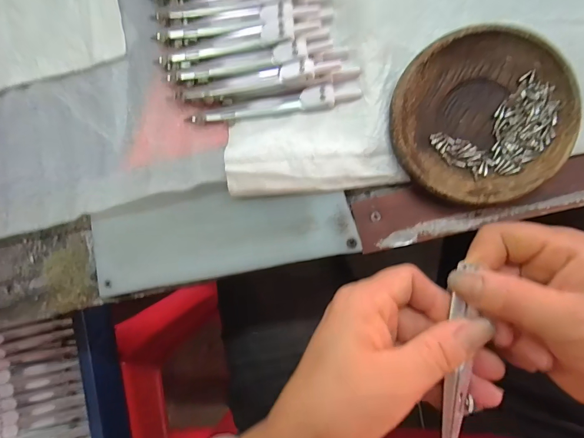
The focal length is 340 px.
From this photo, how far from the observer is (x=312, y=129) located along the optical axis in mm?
241

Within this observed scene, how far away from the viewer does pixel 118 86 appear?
276mm

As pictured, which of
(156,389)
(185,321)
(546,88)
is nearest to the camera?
(546,88)

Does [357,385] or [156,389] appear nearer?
[357,385]

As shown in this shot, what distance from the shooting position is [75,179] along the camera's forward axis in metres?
0.27

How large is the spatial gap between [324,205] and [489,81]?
138 mm

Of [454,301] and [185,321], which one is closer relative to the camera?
[454,301]

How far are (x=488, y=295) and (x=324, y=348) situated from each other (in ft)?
0.29

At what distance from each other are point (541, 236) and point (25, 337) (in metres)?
0.51

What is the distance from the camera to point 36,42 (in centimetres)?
28.5

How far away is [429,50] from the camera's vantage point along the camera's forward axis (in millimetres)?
228

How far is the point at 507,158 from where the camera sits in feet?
0.75

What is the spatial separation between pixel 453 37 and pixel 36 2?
0.33 metres

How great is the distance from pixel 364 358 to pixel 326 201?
0.11 m

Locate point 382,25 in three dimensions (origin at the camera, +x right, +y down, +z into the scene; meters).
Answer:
(0.063, -0.135, 0.242)

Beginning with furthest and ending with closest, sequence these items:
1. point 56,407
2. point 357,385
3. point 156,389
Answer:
point 156,389
point 56,407
point 357,385

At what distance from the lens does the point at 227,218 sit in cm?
25.1

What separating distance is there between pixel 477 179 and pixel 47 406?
1.674 feet

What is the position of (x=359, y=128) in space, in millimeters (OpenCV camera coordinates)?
(46, -62, 238)

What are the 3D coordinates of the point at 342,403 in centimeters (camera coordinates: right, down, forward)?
(2.4, 8.7, 16.3)

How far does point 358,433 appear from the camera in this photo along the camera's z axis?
16.4cm

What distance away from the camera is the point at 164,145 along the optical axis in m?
0.26

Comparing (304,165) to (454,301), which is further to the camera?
(304,165)
